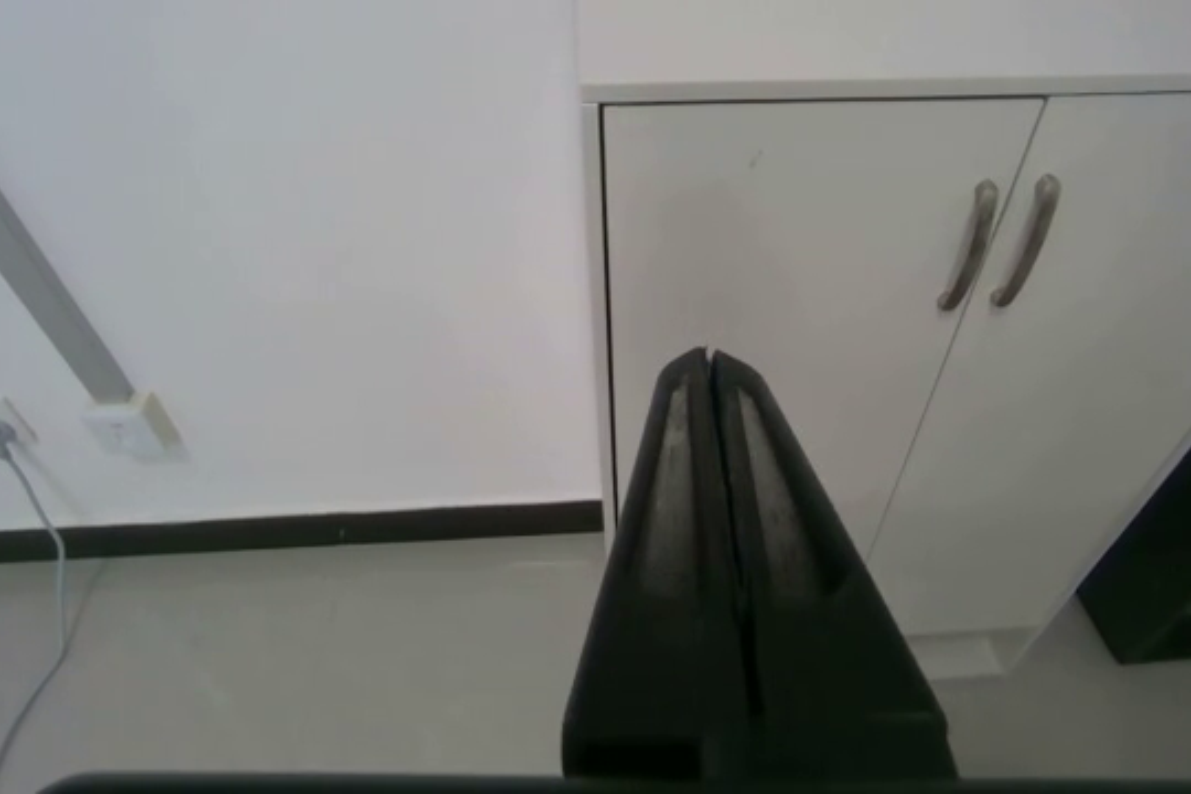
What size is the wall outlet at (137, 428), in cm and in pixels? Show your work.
True span: about 8.7 cm
Endpoints: (98, 439), (169, 420)
Span in the image = sqrt((169 - 98)^2 + (439 - 420)^2) = 73 px
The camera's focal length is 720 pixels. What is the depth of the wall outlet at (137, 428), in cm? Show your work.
Depth = focal length * true span / span in the image = 720 * 8.7 / 73 = 85.8 cm
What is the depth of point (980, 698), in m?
0.978
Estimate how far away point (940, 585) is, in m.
0.805
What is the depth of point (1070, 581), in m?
0.812
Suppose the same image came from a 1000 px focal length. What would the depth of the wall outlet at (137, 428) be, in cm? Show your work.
Depth = focal length * true span / span in the image = 1000 * 8.7 / 73 = 119.2 cm
